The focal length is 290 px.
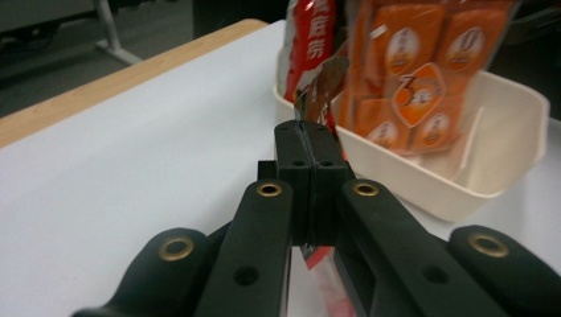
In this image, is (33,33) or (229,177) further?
(33,33)

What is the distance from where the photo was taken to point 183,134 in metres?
0.311

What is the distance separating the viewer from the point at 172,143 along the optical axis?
0.299 meters

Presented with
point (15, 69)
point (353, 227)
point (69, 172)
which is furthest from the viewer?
point (15, 69)

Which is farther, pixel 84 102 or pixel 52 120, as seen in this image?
pixel 84 102

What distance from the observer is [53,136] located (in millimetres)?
286

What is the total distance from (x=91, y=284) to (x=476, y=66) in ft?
1.198

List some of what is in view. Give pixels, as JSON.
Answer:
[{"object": "packet", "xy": [327, 278]}]

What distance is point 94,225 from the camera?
22.6 centimetres

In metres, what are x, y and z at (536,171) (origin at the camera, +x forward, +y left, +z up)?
(0.337, -0.303, -0.015)

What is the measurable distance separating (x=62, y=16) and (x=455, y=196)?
1794mm

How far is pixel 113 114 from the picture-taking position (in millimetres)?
319

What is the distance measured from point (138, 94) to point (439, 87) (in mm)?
334

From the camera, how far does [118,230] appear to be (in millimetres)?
225

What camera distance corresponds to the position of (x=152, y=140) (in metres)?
0.299

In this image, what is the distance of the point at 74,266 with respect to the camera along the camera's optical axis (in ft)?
0.665

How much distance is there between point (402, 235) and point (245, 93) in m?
0.344

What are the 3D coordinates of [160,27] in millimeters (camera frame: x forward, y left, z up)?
(1951, 818, 902)
